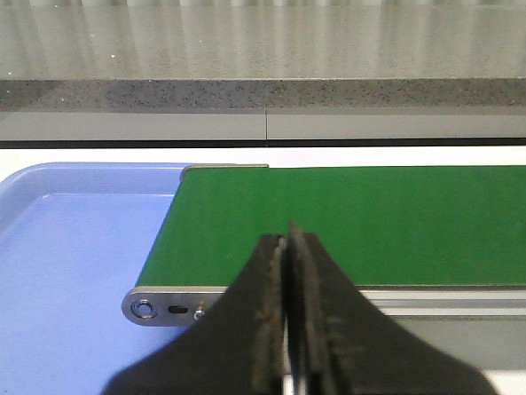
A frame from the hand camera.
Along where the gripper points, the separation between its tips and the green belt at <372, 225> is 7.0 in.
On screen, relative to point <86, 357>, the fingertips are higher.
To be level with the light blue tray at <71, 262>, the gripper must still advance 9.1 in.
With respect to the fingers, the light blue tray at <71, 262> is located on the left.
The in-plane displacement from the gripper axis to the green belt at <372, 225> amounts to 2.6 in right and 3.1 in down.
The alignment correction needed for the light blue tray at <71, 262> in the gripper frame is 7.1 in left and 5.5 in down.
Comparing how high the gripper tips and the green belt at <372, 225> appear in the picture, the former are lower.
